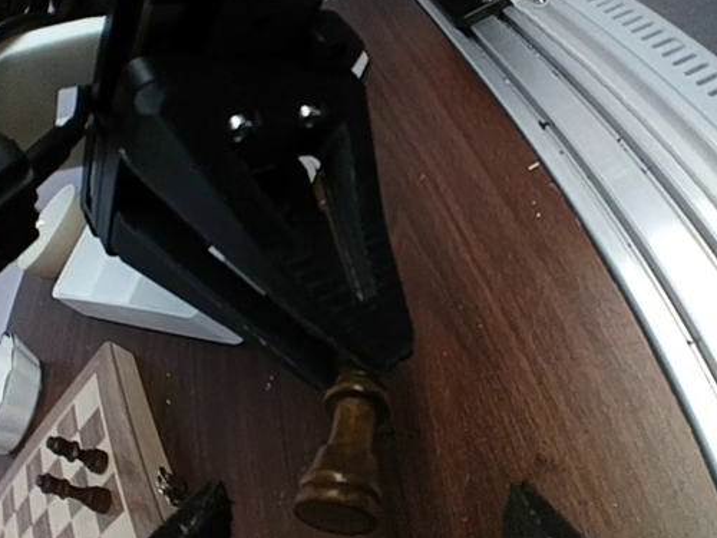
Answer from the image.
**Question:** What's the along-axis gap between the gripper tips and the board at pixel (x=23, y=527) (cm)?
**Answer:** 10 centimetres.

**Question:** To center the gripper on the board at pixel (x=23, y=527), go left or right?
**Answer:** Left.

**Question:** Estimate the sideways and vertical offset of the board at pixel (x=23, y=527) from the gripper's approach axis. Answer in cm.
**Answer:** 27 centimetres to the left / 22 centimetres down.

